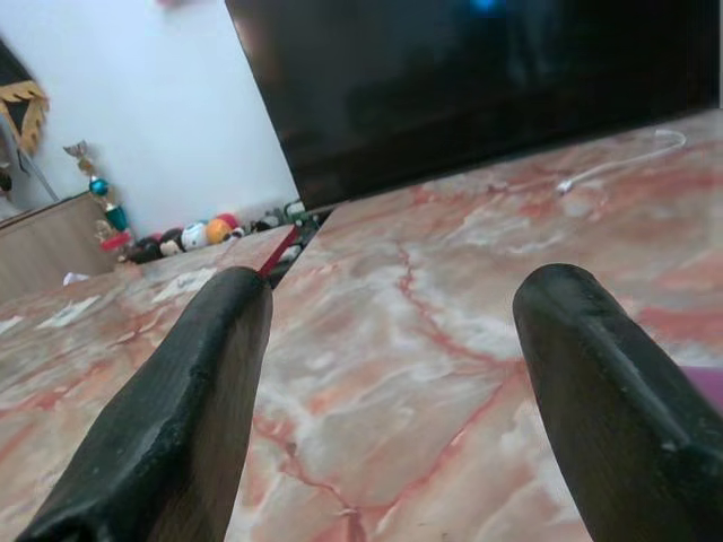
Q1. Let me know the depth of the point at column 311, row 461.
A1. Estimated at 31.0cm.

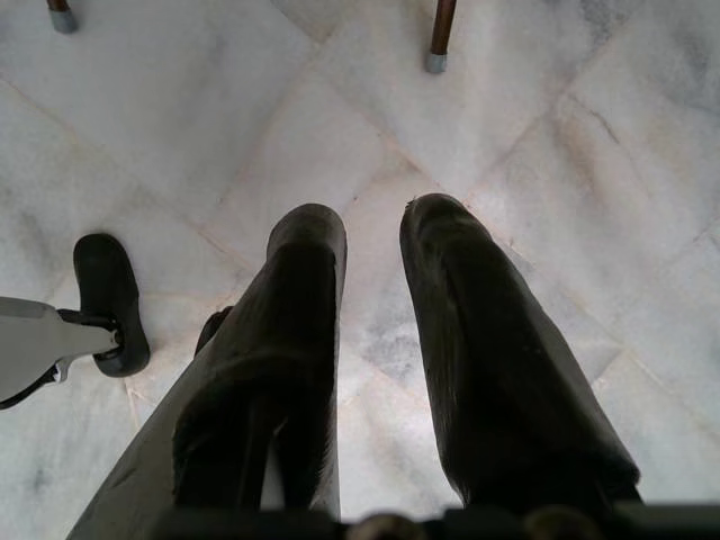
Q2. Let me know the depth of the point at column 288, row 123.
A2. Estimated at 60.8cm.

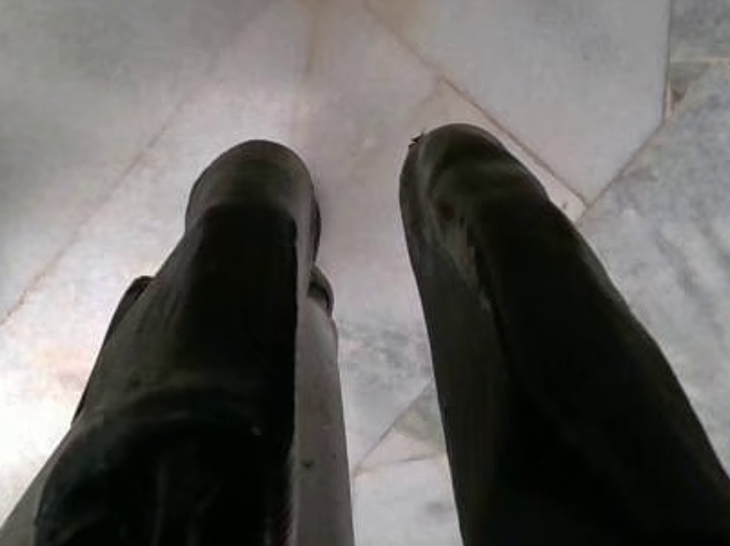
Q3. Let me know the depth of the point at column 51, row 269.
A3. Estimated at 61.5cm.

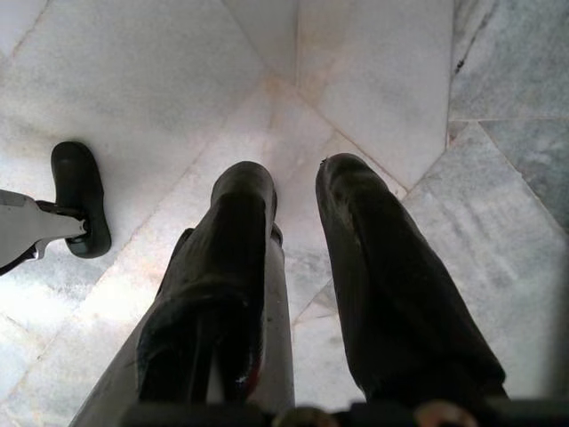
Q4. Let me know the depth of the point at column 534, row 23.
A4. Estimated at 58.5cm.

